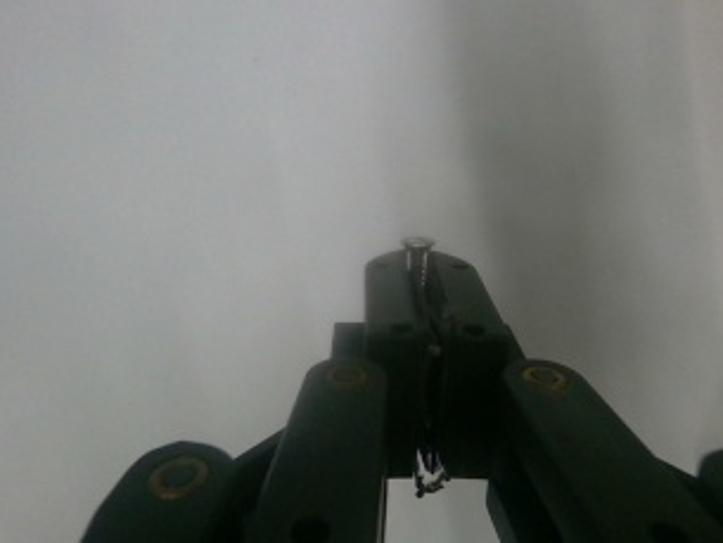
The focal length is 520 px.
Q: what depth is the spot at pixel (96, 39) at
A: In this image, the depth of the spot at pixel (96, 39) is roughly 0.166 metres.
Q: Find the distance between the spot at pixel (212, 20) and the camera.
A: The distance between the lens and the spot at pixel (212, 20) is 0.168 metres.
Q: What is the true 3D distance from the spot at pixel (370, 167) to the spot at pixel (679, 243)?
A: The straight-line distance between the spot at pixel (370, 167) and the spot at pixel (679, 243) is 0.115 metres.
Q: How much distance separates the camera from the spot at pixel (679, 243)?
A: The spot at pixel (679, 243) lies at roughly 0.184 metres from the camera.
